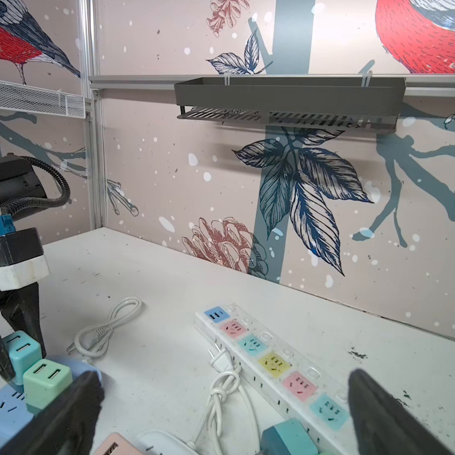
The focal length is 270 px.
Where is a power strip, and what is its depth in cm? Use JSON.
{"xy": [302, 391], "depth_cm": 33.7}
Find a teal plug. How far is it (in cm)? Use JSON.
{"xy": [25, 353], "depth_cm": 27.6}
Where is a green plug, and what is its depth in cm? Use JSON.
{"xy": [49, 376], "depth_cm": 27.4}
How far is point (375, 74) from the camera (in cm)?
51.9
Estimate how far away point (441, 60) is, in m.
0.469
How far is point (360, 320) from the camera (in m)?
0.540
